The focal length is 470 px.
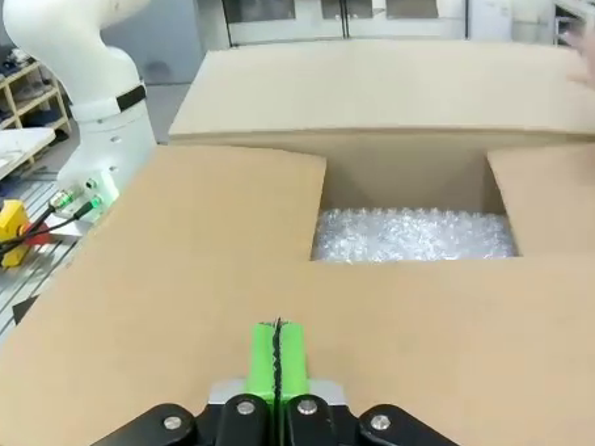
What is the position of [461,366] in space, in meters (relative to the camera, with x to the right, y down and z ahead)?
(0.055, 0.047, 0.145)

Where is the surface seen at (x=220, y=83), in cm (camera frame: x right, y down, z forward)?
(-6.2, -11.5, 37.7)

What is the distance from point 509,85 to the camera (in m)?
0.33

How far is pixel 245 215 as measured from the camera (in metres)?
0.25

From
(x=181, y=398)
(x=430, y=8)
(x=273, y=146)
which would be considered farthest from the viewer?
(x=430, y=8)

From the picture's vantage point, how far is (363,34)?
3.95 metres

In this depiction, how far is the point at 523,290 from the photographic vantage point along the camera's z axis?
0.17 meters

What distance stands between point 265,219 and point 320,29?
408.7 cm

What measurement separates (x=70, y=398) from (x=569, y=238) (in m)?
0.23

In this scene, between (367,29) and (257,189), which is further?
(367,29)

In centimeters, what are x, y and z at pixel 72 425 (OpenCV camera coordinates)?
(-7.2, 6.7, 13.4)

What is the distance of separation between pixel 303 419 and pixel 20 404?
0.351ft

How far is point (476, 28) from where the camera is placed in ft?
11.44

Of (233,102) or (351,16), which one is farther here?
(351,16)

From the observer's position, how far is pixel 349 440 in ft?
0.33

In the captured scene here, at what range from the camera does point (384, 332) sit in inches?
6.35

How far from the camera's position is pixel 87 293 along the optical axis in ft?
0.62

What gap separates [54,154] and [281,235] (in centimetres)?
324.5

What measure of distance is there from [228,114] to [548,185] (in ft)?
0.74

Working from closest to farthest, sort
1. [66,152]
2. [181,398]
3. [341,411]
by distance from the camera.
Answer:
1. [341,411]
2. [181,398]
3. [66,152]

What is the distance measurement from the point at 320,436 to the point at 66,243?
69.8 cm

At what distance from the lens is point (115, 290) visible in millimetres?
190

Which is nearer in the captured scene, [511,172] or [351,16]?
[511,172]
